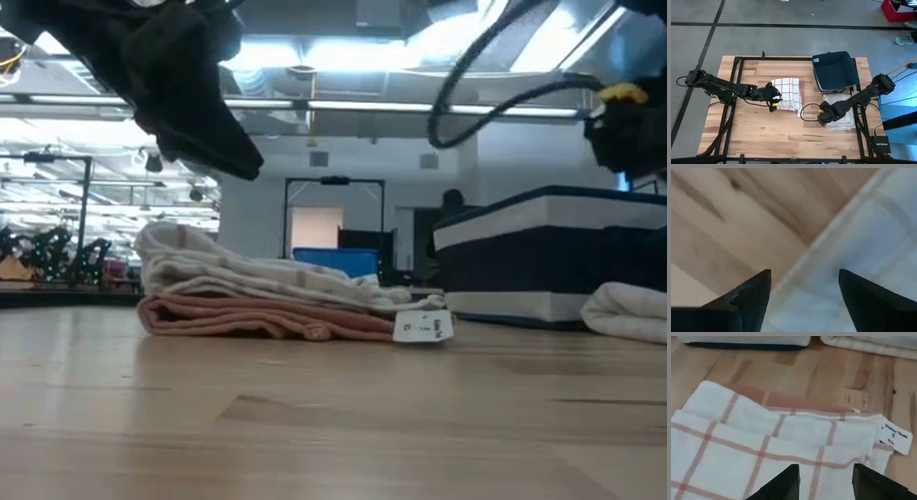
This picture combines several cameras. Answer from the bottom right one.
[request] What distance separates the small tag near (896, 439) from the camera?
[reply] ~26.6 centimeters.
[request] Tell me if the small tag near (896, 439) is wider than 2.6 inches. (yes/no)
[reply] No.
